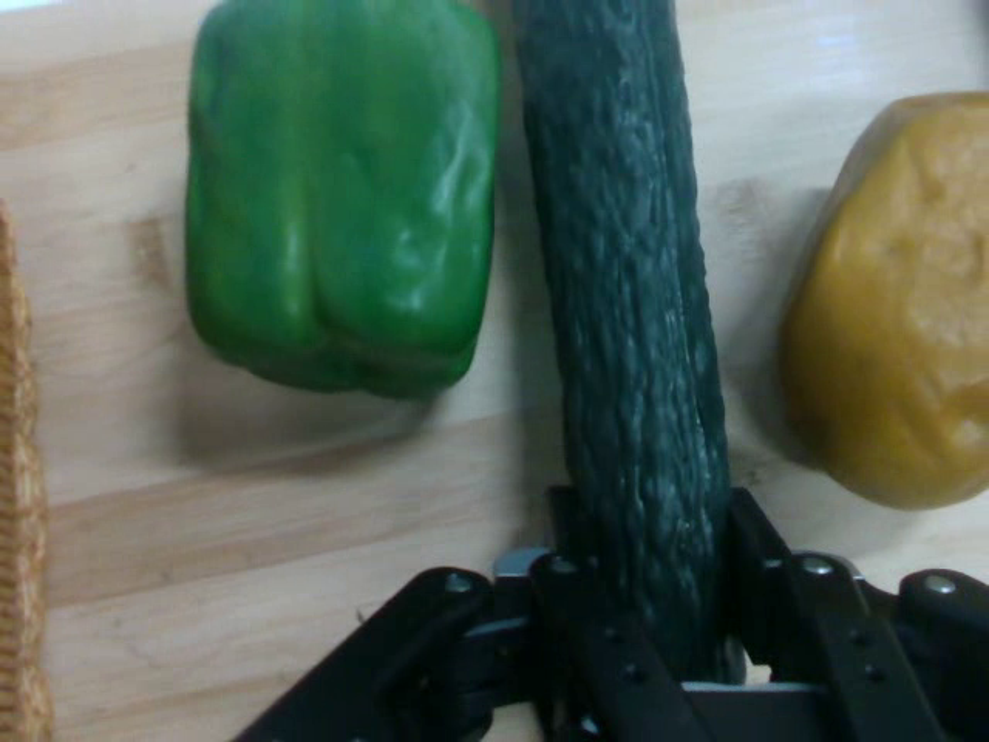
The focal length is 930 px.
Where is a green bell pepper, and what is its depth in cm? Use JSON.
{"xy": [340, 187], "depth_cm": 17.6}
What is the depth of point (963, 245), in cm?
17.9
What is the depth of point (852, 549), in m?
0.213
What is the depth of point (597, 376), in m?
0.167
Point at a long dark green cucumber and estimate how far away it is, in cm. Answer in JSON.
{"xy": [625, 308], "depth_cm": 16.7}
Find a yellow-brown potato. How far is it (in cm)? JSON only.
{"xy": [904, 308], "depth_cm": 17.6}
